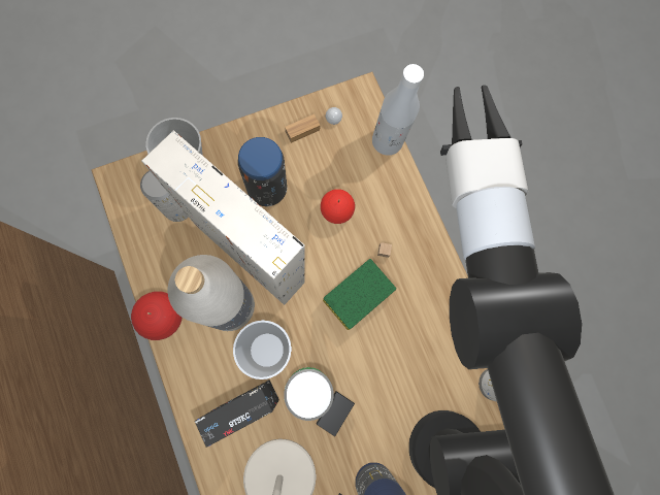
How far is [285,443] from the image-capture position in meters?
0.810

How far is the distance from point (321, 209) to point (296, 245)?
0.305 metres

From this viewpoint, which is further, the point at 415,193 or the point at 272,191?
the point at 415,193

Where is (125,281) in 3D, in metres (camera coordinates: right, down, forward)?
(-0.640, 0.105, 1.554)

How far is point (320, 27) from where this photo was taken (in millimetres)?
1777

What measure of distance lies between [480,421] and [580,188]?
115.2 centimetres

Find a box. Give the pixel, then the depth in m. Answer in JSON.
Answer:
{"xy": [335, 414], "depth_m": 0.815}

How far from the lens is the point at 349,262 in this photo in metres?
0.893

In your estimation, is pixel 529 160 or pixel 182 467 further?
pixel 529 160

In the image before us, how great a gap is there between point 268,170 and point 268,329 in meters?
0.258

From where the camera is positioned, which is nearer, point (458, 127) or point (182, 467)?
point (458, 127)

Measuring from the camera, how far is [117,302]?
1469 millimetres

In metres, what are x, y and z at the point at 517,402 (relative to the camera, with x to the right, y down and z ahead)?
(0.170, 0.141, 0.452)

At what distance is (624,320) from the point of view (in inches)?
63.26

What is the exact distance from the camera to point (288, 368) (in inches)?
33.40

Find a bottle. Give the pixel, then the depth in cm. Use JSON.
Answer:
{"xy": [398, 112], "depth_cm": 79.1}

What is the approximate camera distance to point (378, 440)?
83.1 cm

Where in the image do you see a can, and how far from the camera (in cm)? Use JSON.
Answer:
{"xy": [308, 394], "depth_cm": 73.6}

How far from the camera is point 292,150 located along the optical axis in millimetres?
933

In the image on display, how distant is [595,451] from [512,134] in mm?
1472
